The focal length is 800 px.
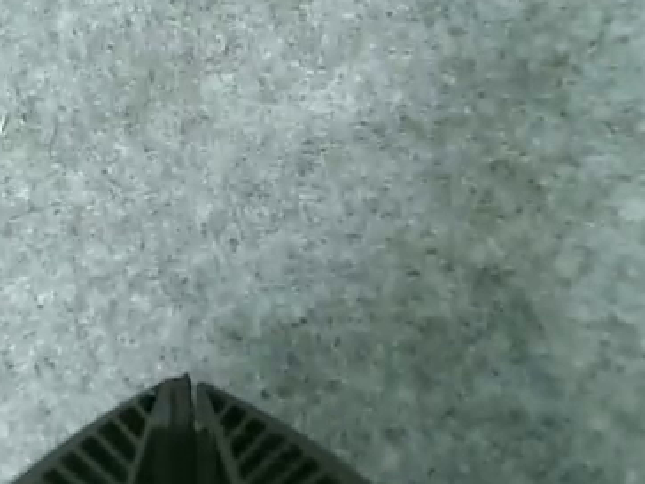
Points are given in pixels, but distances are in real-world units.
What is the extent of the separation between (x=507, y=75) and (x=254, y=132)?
0.054 meters

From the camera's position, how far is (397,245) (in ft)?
0.557

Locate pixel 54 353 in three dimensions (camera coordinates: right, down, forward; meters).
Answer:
(-0.057, 0.024, 0.168)

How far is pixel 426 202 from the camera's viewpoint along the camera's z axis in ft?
0.561

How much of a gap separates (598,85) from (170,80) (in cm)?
8.9

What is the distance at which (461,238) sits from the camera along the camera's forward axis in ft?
0.557

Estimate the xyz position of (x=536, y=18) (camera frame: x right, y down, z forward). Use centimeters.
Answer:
(4.4, -4.7, 17.6)

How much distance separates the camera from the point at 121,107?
0.175 meters

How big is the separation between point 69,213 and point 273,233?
0.045 metres

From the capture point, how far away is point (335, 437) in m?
0.165

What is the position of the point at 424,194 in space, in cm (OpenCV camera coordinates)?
(2.1, -1.0, 17.1)

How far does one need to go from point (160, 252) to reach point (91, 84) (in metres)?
0.041

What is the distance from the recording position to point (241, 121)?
6.85 inches

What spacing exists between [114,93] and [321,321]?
2.67 inches

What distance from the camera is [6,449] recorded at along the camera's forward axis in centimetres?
16.5

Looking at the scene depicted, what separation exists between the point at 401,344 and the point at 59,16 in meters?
0.104

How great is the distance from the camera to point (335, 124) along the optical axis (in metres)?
0.174

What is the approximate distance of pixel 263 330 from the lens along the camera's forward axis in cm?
16.8
